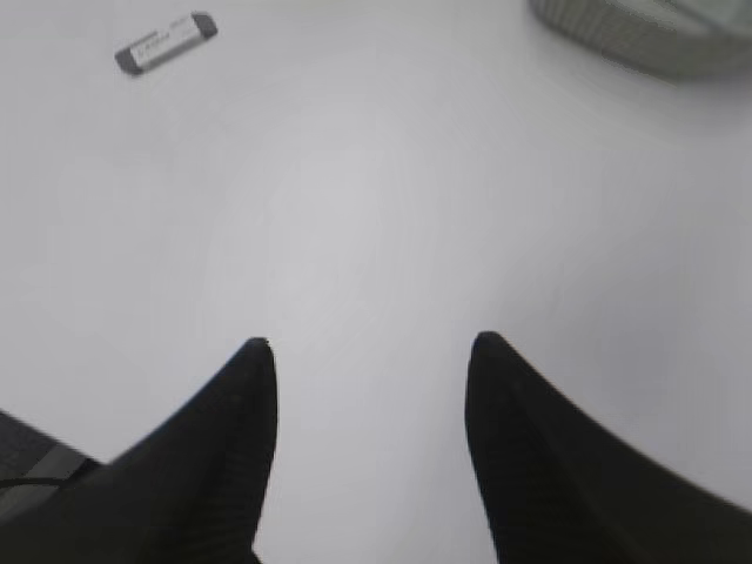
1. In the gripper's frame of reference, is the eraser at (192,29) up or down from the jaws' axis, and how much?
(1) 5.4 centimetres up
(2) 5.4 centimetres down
(1) 5.4 centimetres up
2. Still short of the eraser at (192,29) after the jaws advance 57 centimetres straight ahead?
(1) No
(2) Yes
(1) No
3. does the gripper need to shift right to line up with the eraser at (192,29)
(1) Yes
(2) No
(2) No
